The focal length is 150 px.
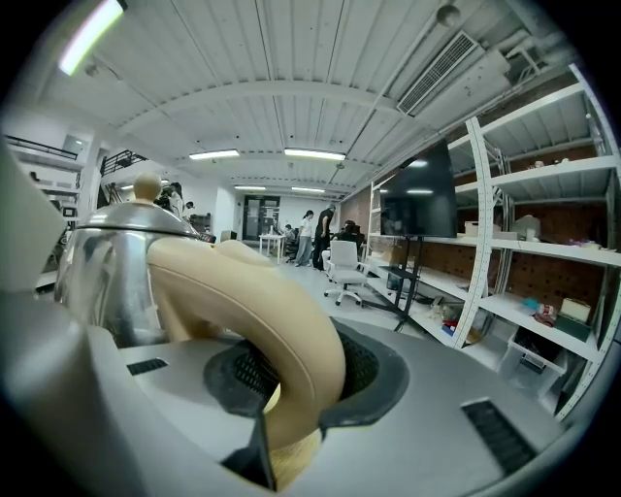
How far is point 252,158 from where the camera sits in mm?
3375

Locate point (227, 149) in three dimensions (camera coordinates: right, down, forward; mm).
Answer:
(-1643, -1949, 2463)

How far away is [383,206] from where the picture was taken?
5.929 feet

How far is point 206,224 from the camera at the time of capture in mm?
4342

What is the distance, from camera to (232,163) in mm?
3827

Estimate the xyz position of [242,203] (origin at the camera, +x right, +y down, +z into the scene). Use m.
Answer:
(-2.445, -1.559, 5.065)

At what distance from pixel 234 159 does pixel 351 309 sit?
4369 millimetres

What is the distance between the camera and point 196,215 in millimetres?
4250

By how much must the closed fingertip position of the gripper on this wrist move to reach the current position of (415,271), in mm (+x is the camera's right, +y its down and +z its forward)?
(1125, 217, 1204)

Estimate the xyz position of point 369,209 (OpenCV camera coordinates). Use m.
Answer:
(1.765, -1.045, 3.986)

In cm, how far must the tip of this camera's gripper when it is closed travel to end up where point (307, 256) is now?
383.4

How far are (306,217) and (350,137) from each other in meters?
2.249

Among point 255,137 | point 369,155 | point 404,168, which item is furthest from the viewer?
point 369,155

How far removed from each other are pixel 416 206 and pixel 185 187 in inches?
245.66

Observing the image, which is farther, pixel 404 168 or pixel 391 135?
pixel 391 135

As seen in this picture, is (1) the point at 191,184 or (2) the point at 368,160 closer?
(2) the point at 368,160

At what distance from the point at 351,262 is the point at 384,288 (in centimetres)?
66.1

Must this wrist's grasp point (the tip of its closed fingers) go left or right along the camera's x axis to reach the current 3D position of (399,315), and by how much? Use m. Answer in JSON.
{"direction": "right", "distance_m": 1.150}

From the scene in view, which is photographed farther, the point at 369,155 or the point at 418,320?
the point at 369,155

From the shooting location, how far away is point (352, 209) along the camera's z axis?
5297 millimetres

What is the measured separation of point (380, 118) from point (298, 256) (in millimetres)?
3503

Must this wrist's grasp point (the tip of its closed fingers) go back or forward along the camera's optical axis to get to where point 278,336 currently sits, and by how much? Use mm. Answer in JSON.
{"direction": "back", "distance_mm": 40}

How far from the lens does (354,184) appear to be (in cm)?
522.8

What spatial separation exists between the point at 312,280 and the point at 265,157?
3238mm

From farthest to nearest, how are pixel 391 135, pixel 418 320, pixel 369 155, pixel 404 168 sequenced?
pixel 369 155 → pixel 391 135 → pixel 404 168 → pixel 418 320

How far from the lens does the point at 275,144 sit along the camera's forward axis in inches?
115.87

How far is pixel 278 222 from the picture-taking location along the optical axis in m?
5.305
